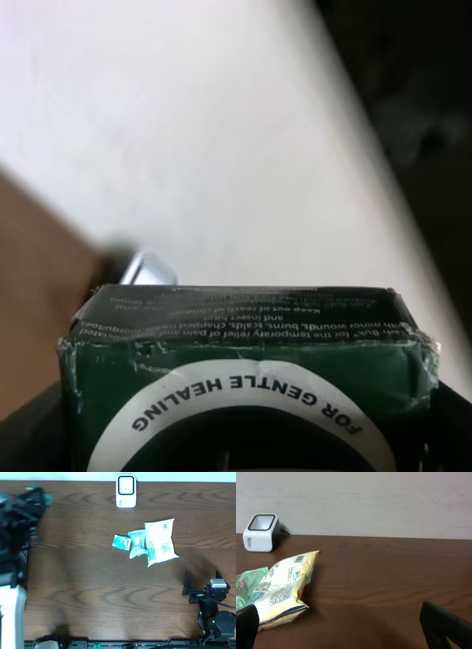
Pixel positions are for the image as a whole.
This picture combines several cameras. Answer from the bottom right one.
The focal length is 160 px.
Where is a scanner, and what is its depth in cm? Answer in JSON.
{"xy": [260, 532], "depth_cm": 47.4}
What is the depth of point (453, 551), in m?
0.518
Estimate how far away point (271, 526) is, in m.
0.491
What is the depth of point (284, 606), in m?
0.231
